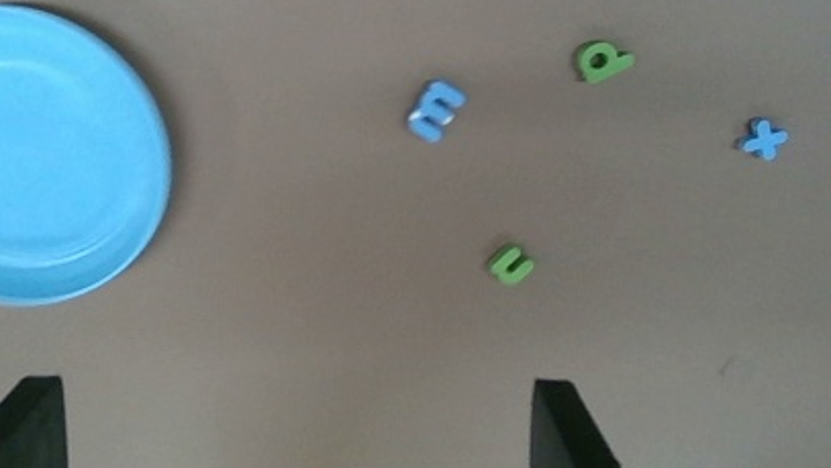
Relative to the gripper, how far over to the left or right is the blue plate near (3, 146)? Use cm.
left: 21
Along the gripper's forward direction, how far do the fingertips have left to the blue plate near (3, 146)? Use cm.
35
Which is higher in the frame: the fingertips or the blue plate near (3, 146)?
the blue plate near (3, 146)
